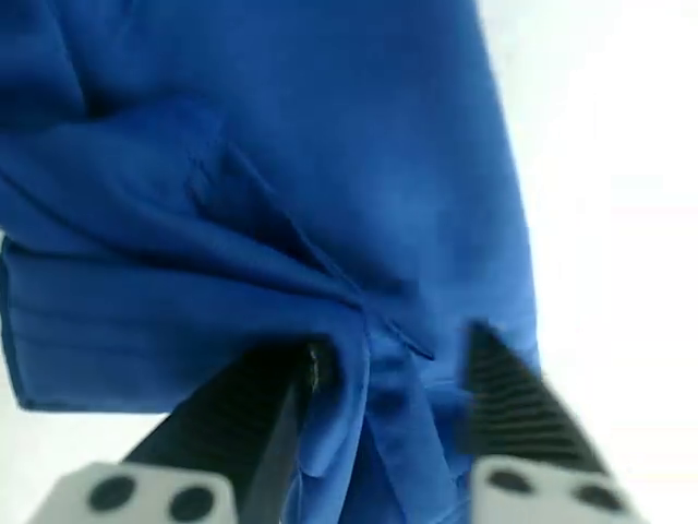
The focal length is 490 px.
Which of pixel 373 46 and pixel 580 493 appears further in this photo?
pixel 373 46

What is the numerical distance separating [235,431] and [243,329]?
0.116ft

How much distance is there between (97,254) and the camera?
0.12 meters

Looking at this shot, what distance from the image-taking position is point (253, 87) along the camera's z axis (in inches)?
4.72

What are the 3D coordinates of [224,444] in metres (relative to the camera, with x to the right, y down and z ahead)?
(-0.023, 0.031, 0.085)

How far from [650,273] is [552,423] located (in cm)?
9.0

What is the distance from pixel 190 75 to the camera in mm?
118

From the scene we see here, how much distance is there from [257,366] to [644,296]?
0.13 metres

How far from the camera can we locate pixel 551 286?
157mm

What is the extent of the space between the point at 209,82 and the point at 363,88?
3.7cm

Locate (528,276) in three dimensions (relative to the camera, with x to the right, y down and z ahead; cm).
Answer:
(4.9, 0.4, 14.5)

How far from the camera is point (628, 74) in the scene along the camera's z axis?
13.3 cm

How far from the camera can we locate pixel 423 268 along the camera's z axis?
139mm

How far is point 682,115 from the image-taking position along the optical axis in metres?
0.14

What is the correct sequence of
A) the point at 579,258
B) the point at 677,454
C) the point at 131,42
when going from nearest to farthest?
1. the point at 131,42
2. the point at 579,258
3. the point at 677,454

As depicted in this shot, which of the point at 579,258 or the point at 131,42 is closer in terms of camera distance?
the point at 131,42

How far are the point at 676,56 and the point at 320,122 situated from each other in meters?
0.10

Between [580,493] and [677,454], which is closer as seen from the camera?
[580,493]

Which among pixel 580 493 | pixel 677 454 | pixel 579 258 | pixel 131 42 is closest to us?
pixel 580 493

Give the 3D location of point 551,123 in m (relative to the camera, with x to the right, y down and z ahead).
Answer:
(0.053, -0.039, 0.137)

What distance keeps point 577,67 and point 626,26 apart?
0.60 inches

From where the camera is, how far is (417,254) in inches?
5.40

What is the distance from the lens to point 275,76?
119 millimetres
